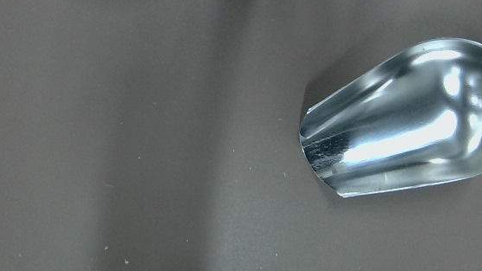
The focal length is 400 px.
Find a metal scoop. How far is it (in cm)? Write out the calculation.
Pixel: (424, 119)
Endpoints: (397, 54), (419, 186)
Size in the image = sqrt((419 - 397)^2 + (186 - 54)^2) = 134 px
Real size ≈ 9.6 cm
Distance = focal length * real size / size in the image = 400 * 9.6 / 134 = 28.7 cm
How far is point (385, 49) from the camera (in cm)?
30.9
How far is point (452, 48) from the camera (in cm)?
27.4
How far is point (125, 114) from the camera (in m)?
0.316
